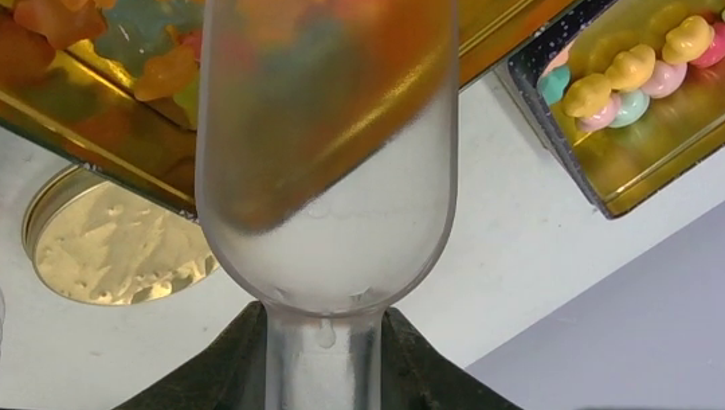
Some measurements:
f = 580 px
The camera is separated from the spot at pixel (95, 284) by 22.6 centimeters.
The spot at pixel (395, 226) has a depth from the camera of 12.1 centimeters.
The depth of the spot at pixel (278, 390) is 11.8 centimeters.
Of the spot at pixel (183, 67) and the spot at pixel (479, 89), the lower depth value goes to the spot at pixel (183, 67).
